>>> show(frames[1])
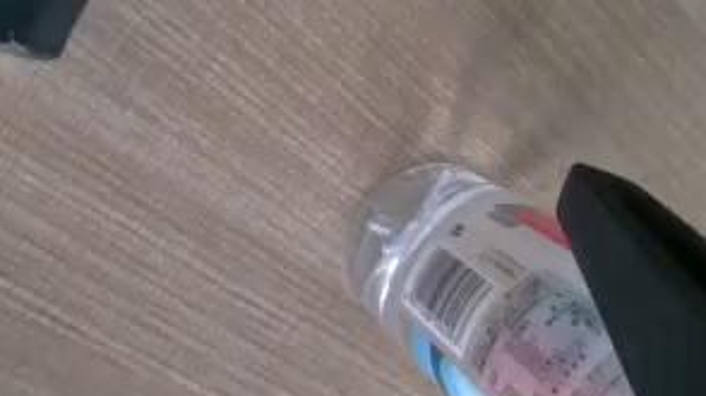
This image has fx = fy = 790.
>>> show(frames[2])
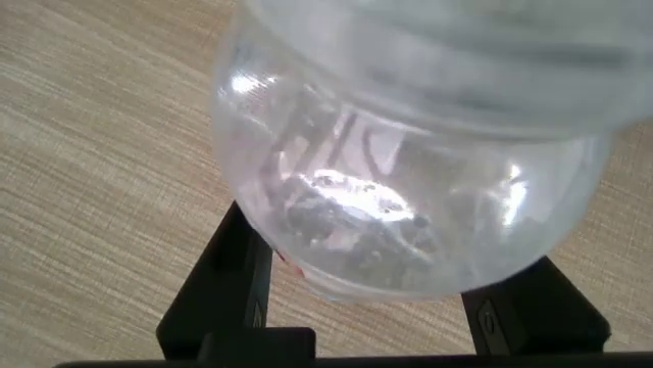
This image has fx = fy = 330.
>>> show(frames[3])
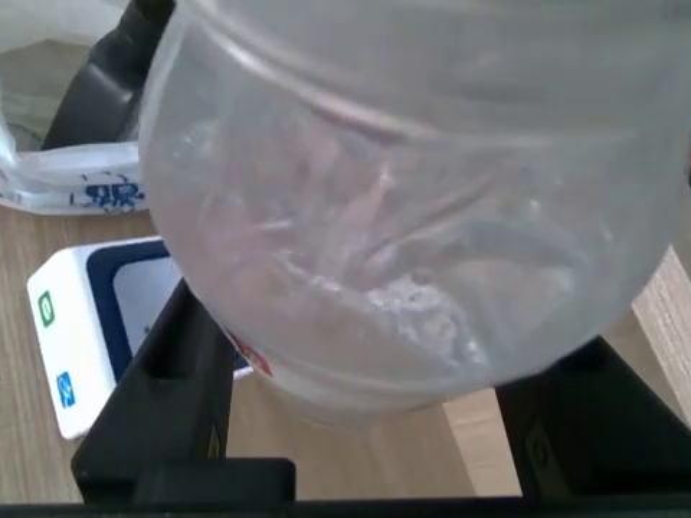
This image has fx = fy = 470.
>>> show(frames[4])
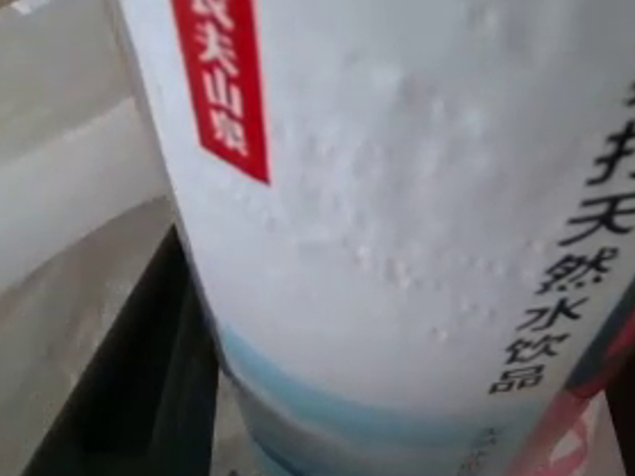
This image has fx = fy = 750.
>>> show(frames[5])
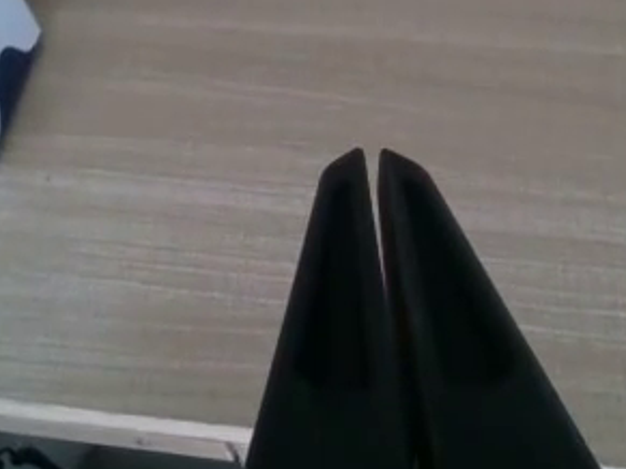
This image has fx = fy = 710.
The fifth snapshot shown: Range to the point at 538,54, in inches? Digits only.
18.5
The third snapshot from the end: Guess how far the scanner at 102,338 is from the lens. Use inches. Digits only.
9.2
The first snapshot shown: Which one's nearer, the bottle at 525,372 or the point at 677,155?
bottle at 525,372
